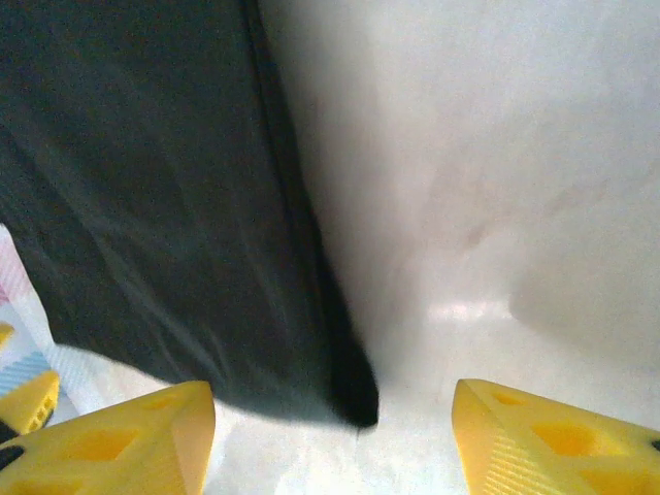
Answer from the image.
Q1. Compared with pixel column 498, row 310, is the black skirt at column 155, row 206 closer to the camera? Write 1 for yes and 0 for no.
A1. 0

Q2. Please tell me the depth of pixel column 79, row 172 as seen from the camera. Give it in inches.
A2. 7.7 inches.

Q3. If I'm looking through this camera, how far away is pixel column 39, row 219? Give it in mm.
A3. 284 millimetres.

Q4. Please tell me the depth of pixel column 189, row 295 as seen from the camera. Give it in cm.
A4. 17.8 centimetres.

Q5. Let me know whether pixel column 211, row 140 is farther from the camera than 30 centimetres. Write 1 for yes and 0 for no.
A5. 0

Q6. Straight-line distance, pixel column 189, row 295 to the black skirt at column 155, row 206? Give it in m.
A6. 0.041 metres.

